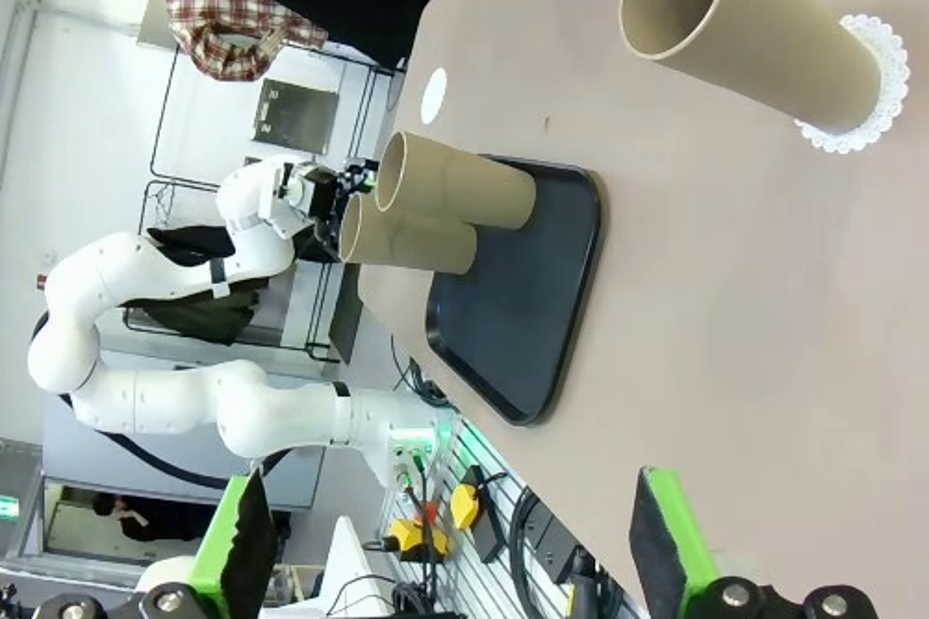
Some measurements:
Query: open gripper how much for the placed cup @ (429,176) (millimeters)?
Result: About 69 millimeters.
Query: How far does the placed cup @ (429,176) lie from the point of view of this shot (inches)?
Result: Roughly 25.8 inches.
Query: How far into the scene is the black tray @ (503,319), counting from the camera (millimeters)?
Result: Maybe 746 millimeters.
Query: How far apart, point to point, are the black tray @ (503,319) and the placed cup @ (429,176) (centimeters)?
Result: Close to 18.8 centimeters.
